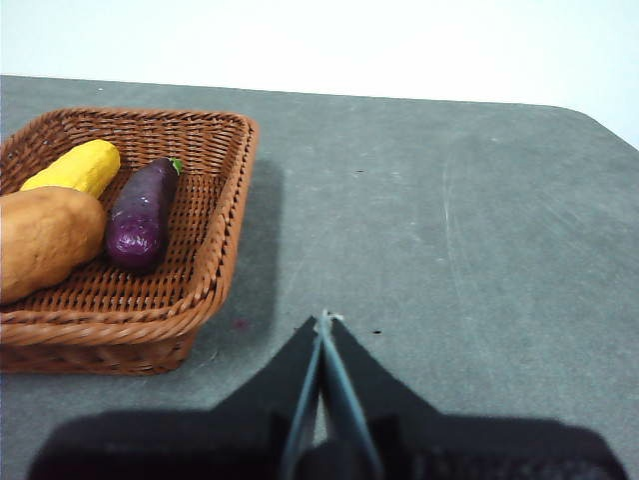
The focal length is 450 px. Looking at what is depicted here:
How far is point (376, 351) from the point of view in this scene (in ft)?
0.920

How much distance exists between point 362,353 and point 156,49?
0.703m

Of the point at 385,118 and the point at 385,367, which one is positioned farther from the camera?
the point at 385,118

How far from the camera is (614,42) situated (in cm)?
67.2

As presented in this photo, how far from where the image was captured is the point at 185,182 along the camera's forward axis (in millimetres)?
421

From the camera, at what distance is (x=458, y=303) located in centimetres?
32.2

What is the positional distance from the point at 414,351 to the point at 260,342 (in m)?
0.097

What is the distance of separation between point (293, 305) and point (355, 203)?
0.155 metres

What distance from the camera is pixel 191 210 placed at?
0.384m

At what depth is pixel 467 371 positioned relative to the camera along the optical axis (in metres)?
0.272

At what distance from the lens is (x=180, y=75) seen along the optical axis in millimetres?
699

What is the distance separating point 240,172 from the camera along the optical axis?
13.09 inches

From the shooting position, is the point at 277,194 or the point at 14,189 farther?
the point at 277,194

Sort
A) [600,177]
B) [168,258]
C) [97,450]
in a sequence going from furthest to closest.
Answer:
[600,177], [168,258], [97,450]

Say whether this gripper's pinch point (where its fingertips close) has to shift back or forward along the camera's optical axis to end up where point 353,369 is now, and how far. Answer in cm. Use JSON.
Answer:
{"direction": "back", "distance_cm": 4.0}

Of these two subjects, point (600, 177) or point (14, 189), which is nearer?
point (14, 189)

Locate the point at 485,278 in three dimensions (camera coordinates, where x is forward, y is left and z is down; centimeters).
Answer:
(34.8, -12.2, 3.1)

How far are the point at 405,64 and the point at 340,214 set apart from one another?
15.27 inches

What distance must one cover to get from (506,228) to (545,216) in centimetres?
5.2

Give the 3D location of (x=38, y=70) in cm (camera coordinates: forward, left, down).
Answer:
(69.1, 44.3, -25.8)

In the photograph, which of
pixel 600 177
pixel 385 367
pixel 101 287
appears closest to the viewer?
pixel 385 367

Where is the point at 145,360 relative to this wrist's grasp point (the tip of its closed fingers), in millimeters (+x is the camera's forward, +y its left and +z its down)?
(106, 96, 39)

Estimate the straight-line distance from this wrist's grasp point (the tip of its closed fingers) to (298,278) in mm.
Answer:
201

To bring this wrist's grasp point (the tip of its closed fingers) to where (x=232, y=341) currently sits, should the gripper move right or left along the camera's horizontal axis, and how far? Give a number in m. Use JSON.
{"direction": "left", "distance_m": 0.059}

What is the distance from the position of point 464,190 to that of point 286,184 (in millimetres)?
185

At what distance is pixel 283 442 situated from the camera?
6.8cm

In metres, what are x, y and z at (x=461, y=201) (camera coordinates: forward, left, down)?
(0.447, -0.133, -0.037)
